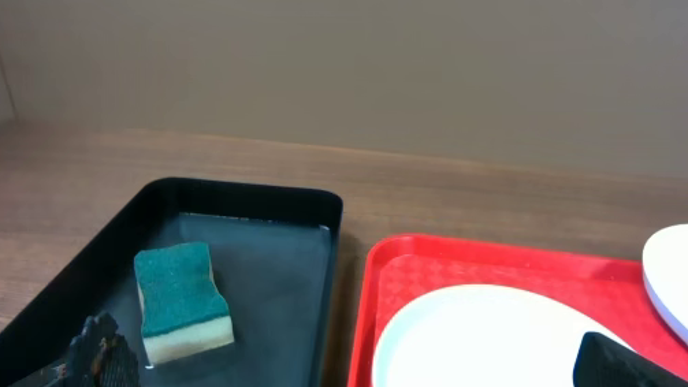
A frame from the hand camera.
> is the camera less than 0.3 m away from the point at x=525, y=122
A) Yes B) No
B
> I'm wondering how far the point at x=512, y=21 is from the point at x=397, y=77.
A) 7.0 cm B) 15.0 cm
B
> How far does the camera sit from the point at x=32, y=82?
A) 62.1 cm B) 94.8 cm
A
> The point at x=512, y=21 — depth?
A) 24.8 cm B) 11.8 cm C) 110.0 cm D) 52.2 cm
D
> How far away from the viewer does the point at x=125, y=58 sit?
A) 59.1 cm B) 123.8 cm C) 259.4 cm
A
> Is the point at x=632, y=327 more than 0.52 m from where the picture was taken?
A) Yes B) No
B
